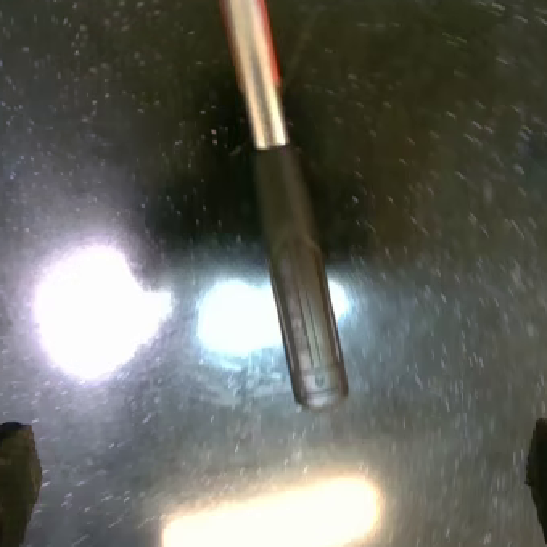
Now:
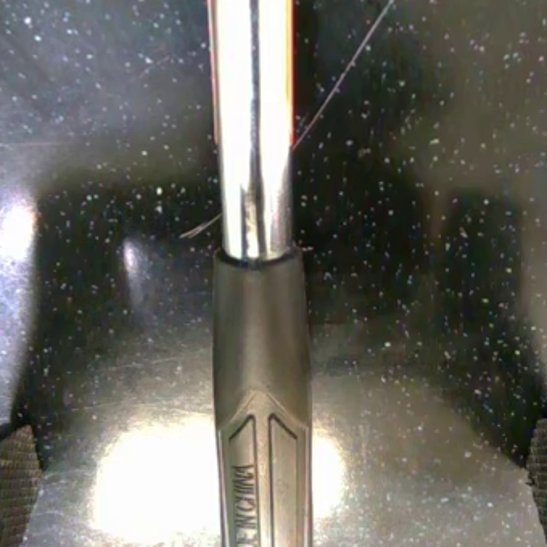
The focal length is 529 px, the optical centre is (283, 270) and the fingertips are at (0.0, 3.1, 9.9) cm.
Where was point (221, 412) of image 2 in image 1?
[270, 247]
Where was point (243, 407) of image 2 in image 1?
[282, 238]
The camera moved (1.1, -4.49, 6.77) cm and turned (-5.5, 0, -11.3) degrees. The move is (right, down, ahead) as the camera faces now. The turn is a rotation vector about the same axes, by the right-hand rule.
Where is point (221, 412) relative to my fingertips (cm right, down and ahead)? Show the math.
Match in image 1: (270, 247)
Lens distortion: small
Without the rotation = (270, 247) rotated by (5.5, 0, 11.3) degrees = (280, 194)
Shift in y = 194 − 412 = -218 px
Pixels from centre = 194 − 270 = -76 px
Depth = (focal length × move down − pixels from centre × move ahead) ÷ shift = (529 × (-4.49) − (-76) × 6.77) ÷ (-218) = (-2375.21 − (-514.52)) ÷ (-218) = -1860.69 ÷ (-218) = 8.5 cm
Right of the camera = (x − centre x) × depth ÷ focal length = (221 − 283) × 8.5 ÷ 529 = -1.0 cm
Down from the camera = (y − centre y) × depth ÷ focal length = (412 − 270) × 8.5 ÷ 529 = 2.3 cm
Offset = (right, down, depth) − fingertips = (-1.0, 2.3, 8.5) − (0.0, 3.1, 9.9) = (-1.0, -0.8, -1.4) cm
Between the fingers? maybe
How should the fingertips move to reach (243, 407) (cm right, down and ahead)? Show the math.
Match in image 1: (282, 238)
Lens distortion: small
Without the rotation = (282, 238) rotated by (5.5, 0, 11.3) degrees = (293, 187)
Shift in y = 187 − 407 = -220 px
Pixels from centre = 187 − 270 = -83 px
Depth = (focal length × move down − pixels from centre × move ahead) ÷ shift = (529 × (-4.49) − (-83) × 6.77) ÷ (-220) = (-2375.21 − (-561.91)) ÷ (-220) = -1813.3 ÷ (-220) = 8.2 cm
Right of the camera = (x − centre x) × depth ÷ focal length = (243 − 283) × 8.2 ÷ 529 = -0.6 cm
Down from the camera = (y − centre y) × depth ÷ focal length = (407 − 270) × 8.2 ÷ 529 = 2.1 cm
Offset = (right, down, depth) − fingertips = (-0.6, 2.1, 8.2) − (0.0, 3.1, 9.9) = (-0.6, -1.0, -1.7) cm
Between the fingers? maybe
